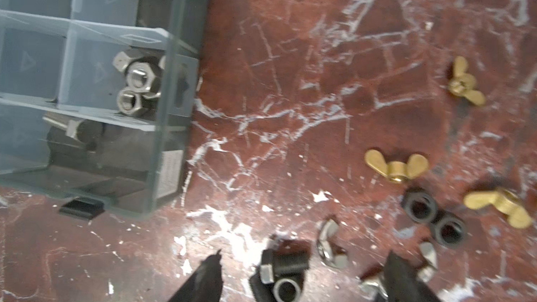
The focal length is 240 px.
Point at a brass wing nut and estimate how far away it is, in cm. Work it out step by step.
Location: (396, 170)
Edges: (367, 164), (425, 170)
Size in the image = √((425 − 367)² + (170 − 164)²) = 58 px
Physical size ≈ 4.6 cm
Distance = focal length × physical size / size in the image = 240 × 4.6 / 58 = 19.0 cm
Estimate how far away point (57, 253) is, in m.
0.245
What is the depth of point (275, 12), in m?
0.219
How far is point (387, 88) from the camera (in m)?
0.208
